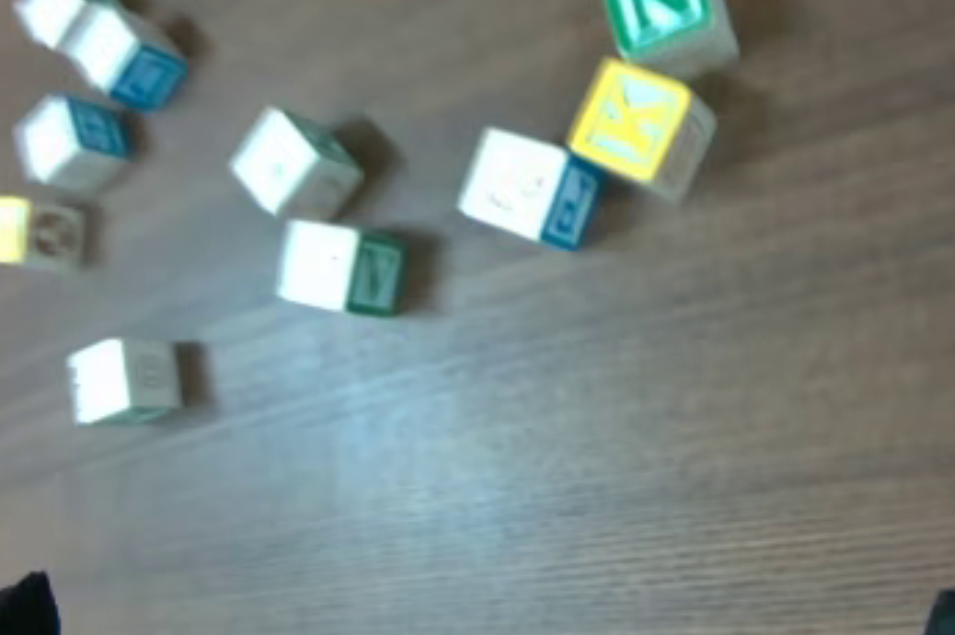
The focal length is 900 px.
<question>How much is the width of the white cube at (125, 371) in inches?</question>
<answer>1.7 inches</answer>
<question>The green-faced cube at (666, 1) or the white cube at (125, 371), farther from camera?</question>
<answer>the white cube</answer>
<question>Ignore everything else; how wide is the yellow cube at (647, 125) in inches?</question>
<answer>1.6 inches</answer>
